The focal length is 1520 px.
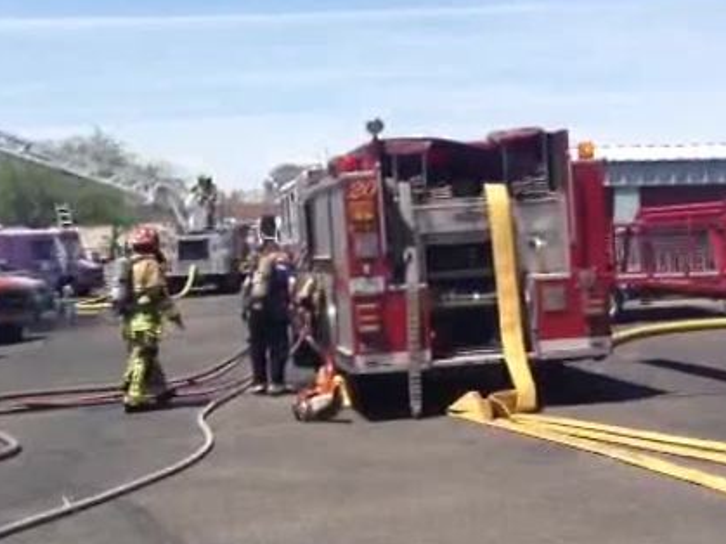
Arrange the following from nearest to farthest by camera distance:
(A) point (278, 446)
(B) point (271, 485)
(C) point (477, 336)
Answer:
1. (B) point (271, 485)
2. (A) point (278, 446)
3. (C) point (477, 336)

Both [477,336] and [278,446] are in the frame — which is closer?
[278,446]

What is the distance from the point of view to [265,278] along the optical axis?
16.0 m

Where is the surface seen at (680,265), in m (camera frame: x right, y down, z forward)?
(5.20, -0.10, 24.83)

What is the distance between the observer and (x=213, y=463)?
11150mm

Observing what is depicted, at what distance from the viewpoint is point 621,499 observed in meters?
8.79

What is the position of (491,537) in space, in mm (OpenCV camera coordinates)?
(667, 1384, 7880)

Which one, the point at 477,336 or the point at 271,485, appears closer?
the point at 271,485

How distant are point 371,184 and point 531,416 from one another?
2513 mm

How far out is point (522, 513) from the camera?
8.54 metres

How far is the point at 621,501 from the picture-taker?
344 inches

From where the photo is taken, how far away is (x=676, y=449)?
10358 millimetres

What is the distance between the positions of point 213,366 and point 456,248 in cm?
718

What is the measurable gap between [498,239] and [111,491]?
5.05 meters

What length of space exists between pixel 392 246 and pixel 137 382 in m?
3.01

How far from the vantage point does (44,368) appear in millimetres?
21618

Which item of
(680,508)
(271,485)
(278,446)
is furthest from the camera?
(278,446)

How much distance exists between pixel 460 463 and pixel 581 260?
3.84m

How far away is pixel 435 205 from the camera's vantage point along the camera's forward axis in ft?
45.8

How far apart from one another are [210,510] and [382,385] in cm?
660

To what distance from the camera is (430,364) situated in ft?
44.4

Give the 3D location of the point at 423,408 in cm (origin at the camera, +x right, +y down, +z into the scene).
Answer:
(56, 125, 1391)

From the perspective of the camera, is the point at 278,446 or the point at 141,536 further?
the point at 278,446
